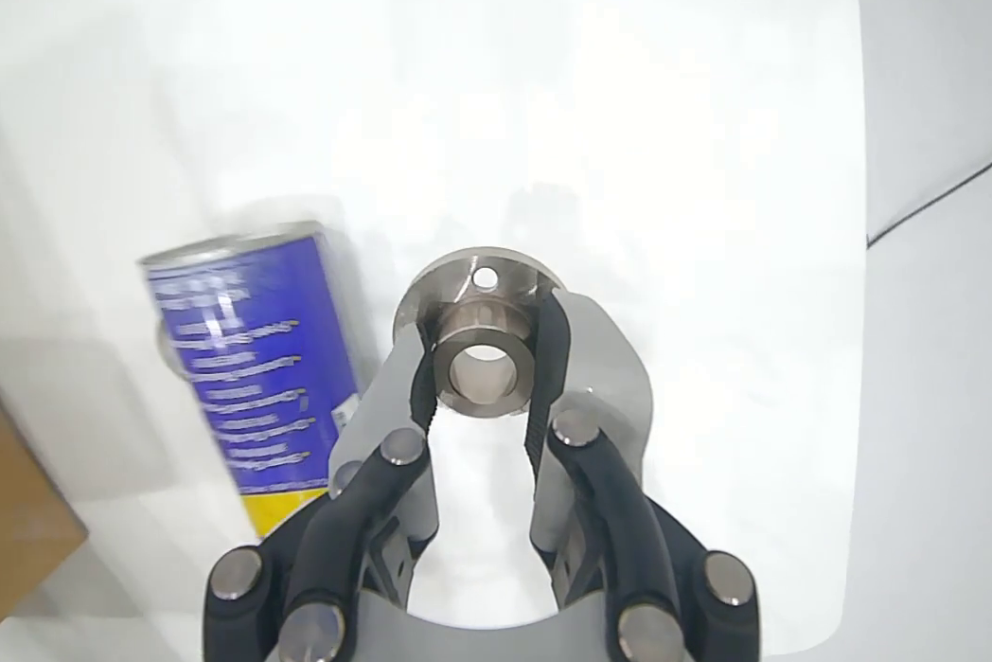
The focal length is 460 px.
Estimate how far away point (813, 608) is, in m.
0.257
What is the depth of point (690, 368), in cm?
21.2
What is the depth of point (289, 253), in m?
0.161
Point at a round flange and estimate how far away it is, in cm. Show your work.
Position in the image: (477, 300)
Endpoints: (447, 407), (493, 247)
Size in the image = sqrt((493 - 447)^2 + (407 - 247)^2) = 166 px
Real size: about 4.6 cm
Distance from the camera = focal length * real size / size in the image = 460 * 4.6 / 166 = 12.7 cm
